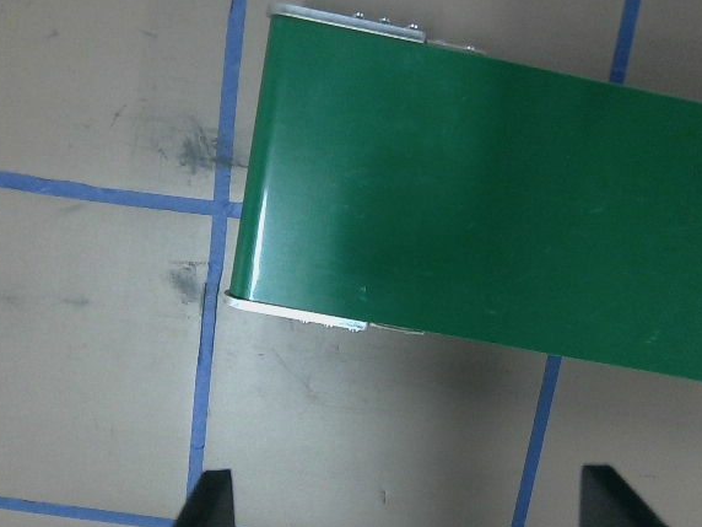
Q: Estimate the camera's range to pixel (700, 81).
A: Looks like 36 cm.
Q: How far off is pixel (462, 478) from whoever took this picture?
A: It's 41 cm away.
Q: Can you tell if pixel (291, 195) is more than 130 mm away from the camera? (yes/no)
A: yes
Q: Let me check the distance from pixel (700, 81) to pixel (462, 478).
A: Close to 31 cm.
